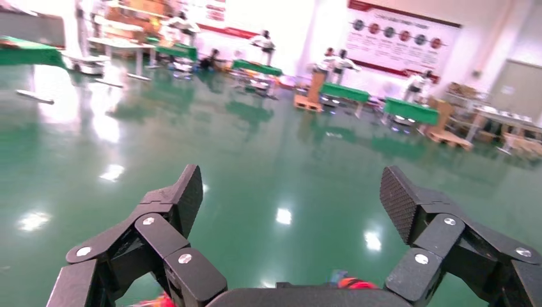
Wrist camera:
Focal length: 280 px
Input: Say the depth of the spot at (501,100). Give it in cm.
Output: 543.0cm
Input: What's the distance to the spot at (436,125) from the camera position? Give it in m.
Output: 4.643m
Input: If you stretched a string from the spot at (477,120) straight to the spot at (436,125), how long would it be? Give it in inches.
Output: 36.7in
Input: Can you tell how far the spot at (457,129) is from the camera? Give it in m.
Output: 5.047m
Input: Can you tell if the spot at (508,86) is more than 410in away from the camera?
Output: No
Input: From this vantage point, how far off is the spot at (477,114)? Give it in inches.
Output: 192.4in
